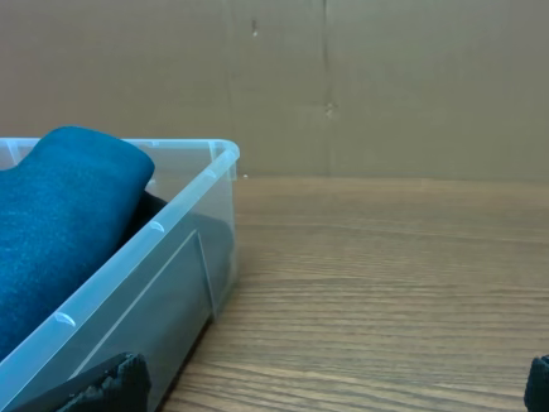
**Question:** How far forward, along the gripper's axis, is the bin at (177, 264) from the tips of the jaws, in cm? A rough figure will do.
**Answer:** 17 centimeters along the approach axis.

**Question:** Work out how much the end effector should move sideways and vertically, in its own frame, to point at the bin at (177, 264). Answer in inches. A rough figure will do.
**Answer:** To line the gripper up with the bin at (177, 264) in its own frame, it should move 4 inches left and 3 inches down.

